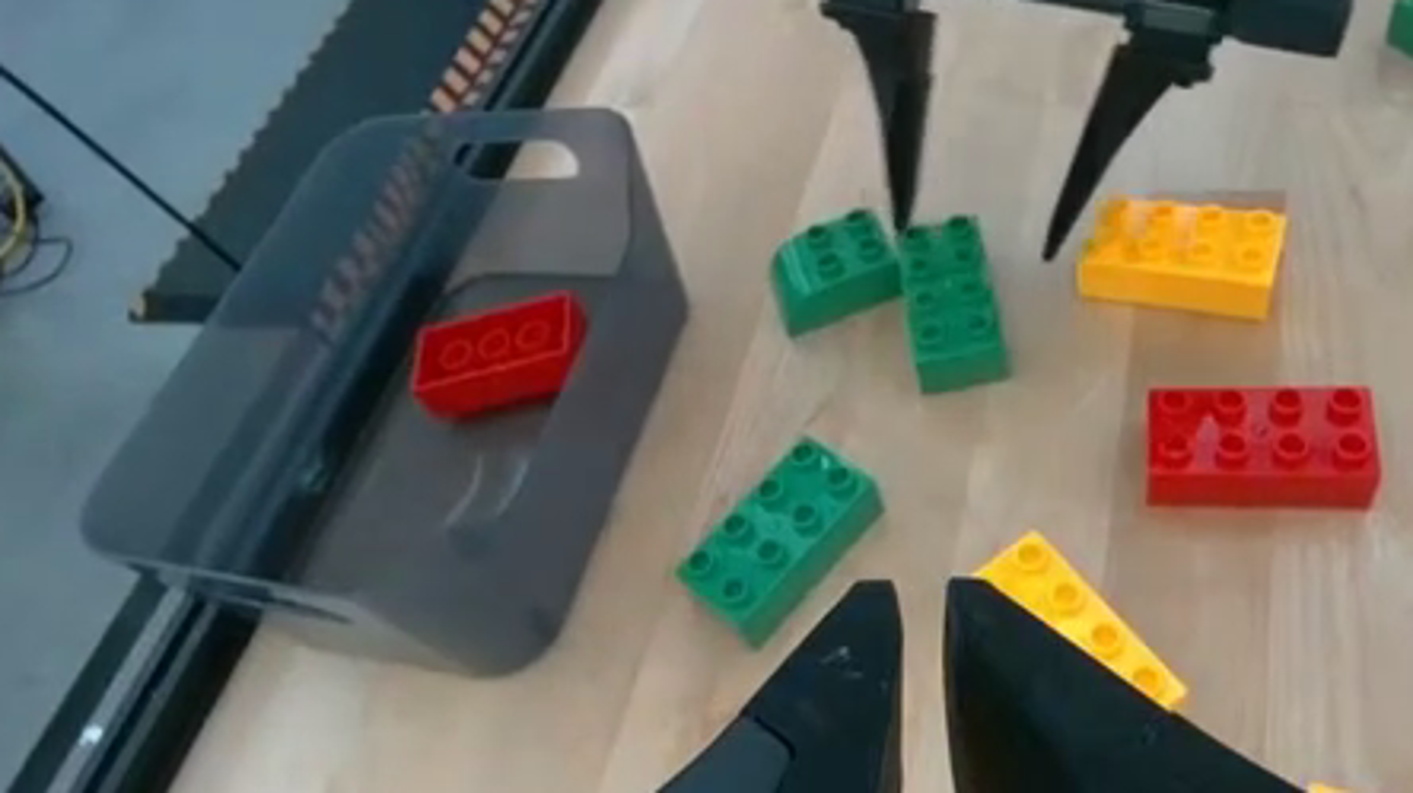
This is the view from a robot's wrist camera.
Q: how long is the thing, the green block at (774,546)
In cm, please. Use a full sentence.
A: The maximum extent of the green block at (774,546) is roughly 6.3 cm.
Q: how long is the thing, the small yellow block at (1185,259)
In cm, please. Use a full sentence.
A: The maximum extent of the small yellow block at (1185,259) is roughly 6.1 cm.
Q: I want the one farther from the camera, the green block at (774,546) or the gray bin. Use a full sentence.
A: Of the green block at (774,546) and the gray bin, the camera is farther from the gray bin.
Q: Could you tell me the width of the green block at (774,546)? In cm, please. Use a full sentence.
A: The real width of the green block at (774,546) is roughly 3.4 cm.
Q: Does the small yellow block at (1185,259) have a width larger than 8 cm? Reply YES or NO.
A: NO
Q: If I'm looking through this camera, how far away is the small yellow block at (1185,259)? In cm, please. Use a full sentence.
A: From the lens, the small yellow block at (1185,259) is about 34.4 cm away.
